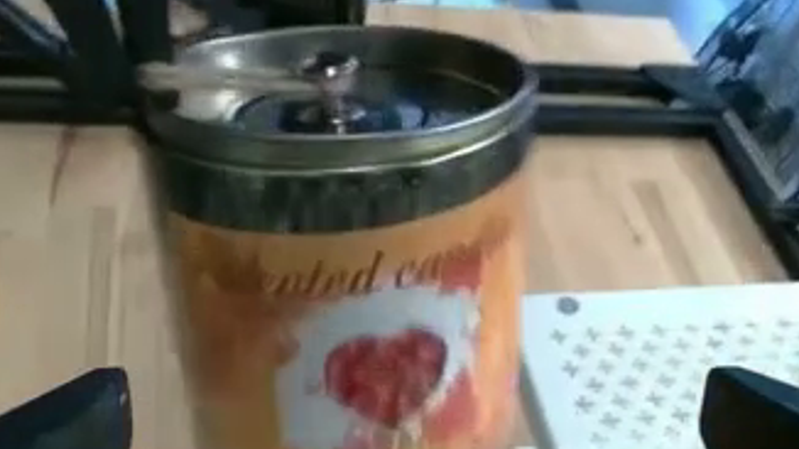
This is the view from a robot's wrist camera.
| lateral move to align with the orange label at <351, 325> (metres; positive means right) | -0.01 |
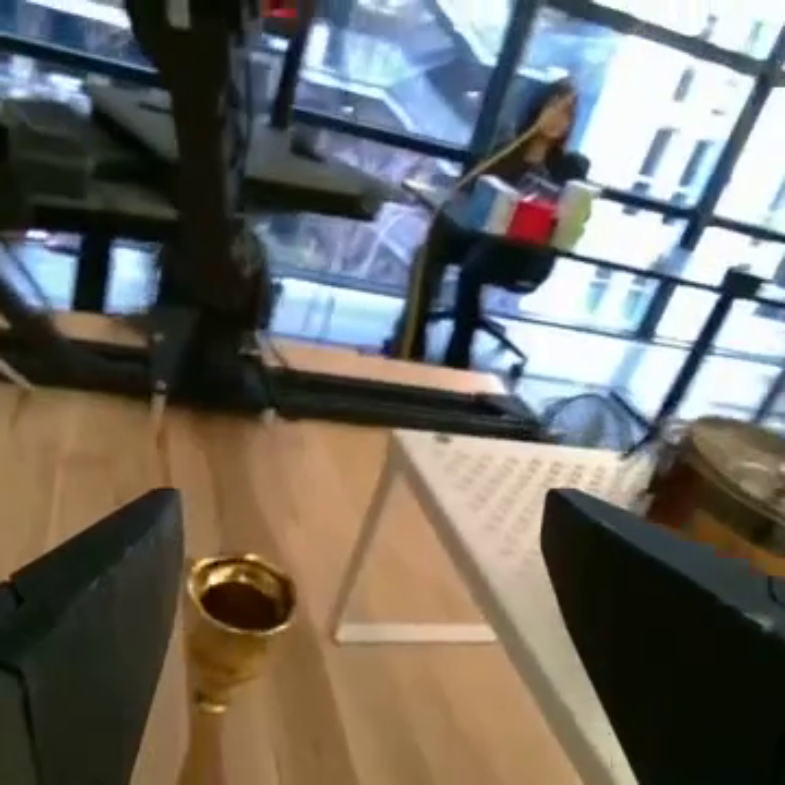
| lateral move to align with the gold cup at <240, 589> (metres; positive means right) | -0.03 |
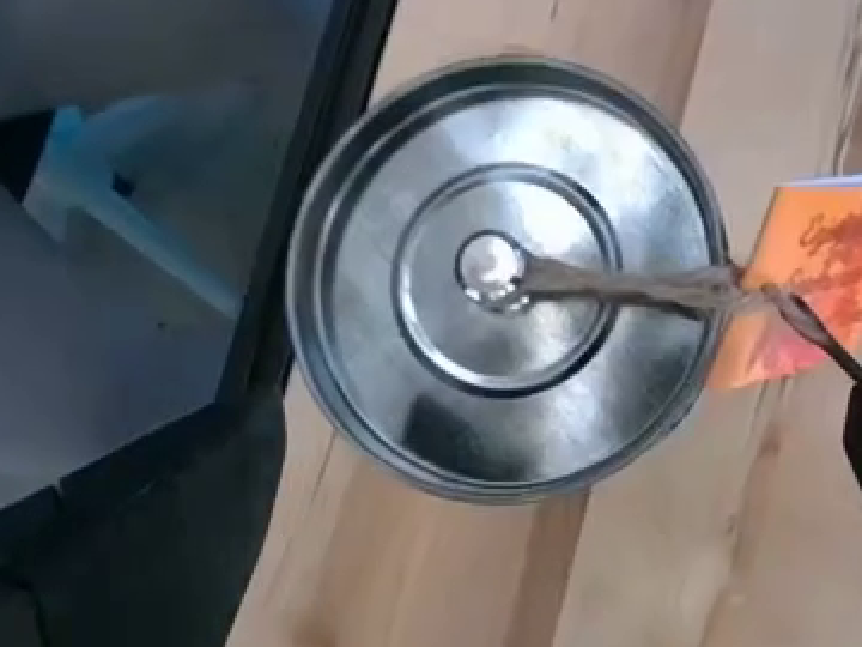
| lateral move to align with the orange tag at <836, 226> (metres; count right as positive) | 0.04 |
